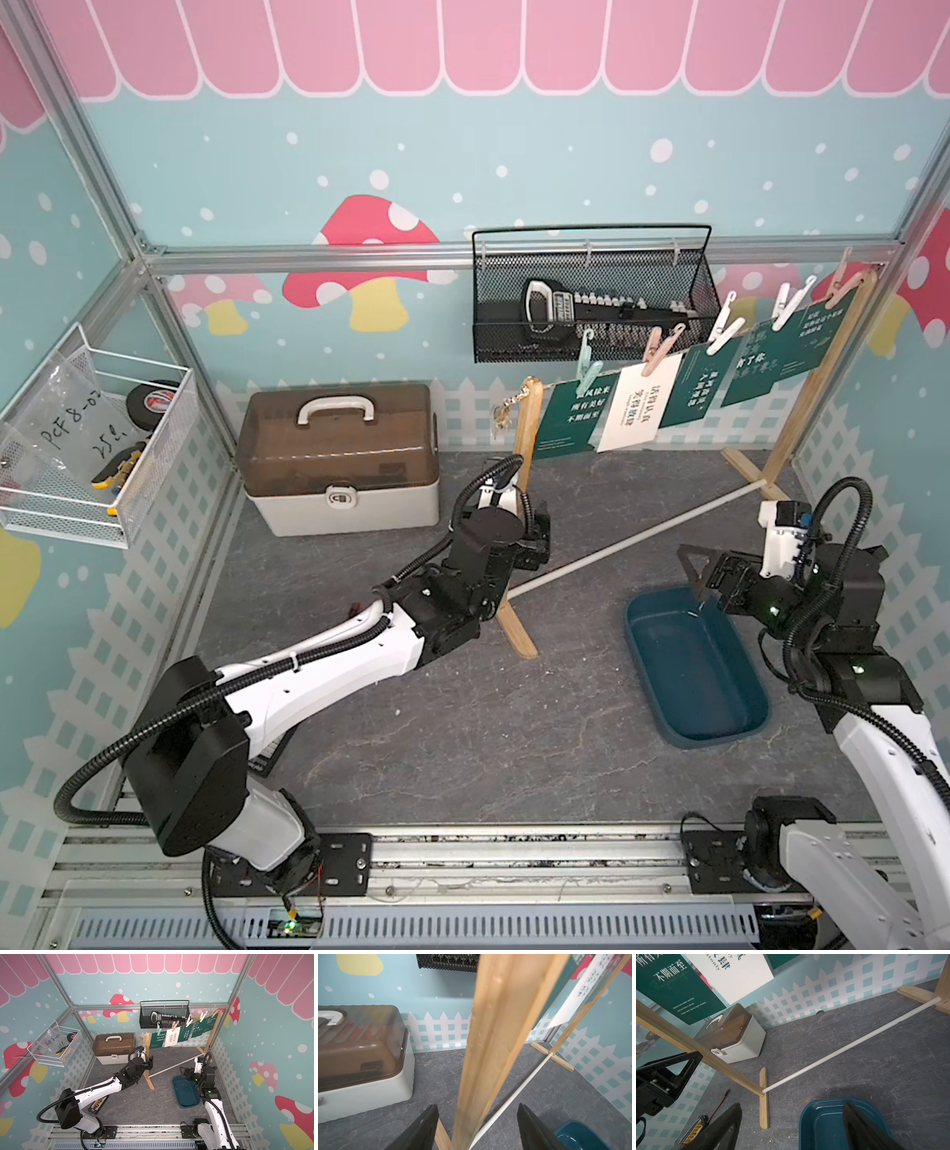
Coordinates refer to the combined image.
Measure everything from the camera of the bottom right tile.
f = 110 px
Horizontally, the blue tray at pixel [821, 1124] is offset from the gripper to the right.
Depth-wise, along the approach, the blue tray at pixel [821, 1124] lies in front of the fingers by 11 centimeters.
